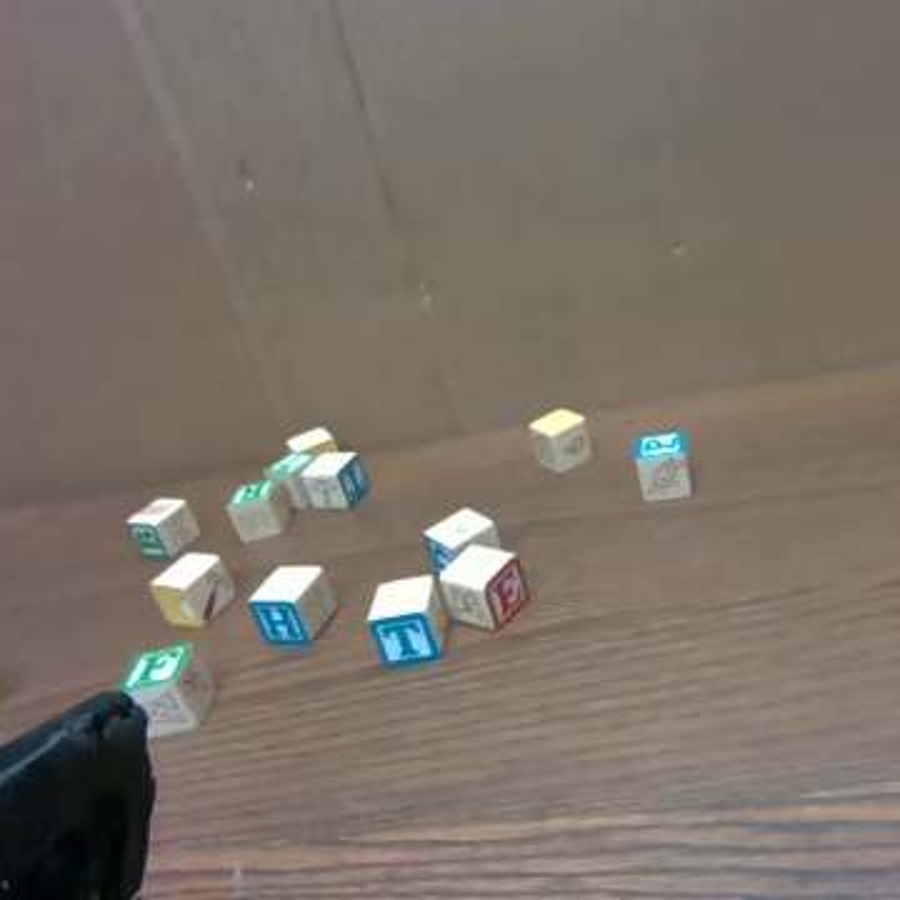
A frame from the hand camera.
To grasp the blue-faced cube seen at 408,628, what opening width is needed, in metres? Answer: 0.037 metres
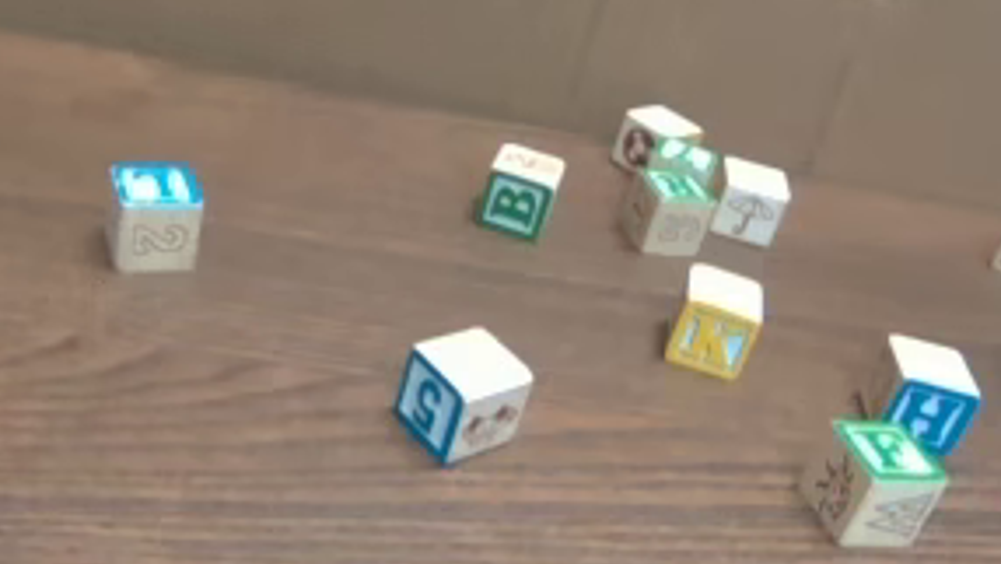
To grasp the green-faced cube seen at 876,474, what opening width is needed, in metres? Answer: 0.039 metres
